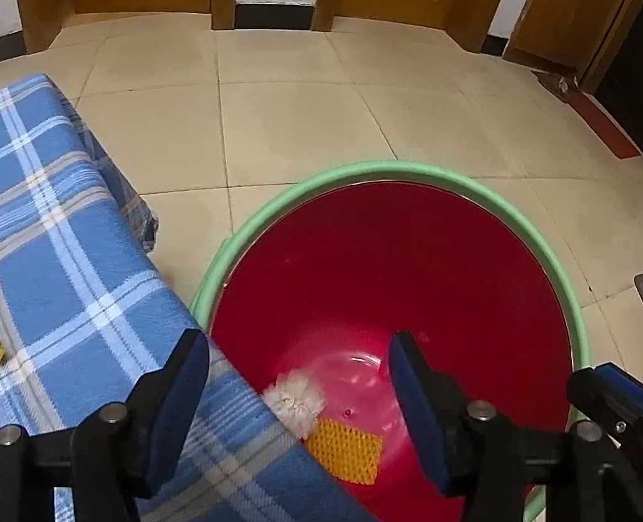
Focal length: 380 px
depth excess of the spot at (356, 398) over the spot at (18, 162):
23 cm
closest between the spot at (565, 29) and the spot at (124, 3):
The spot at (124, 3)
the spot at (176, 84) camera range:
114 cm
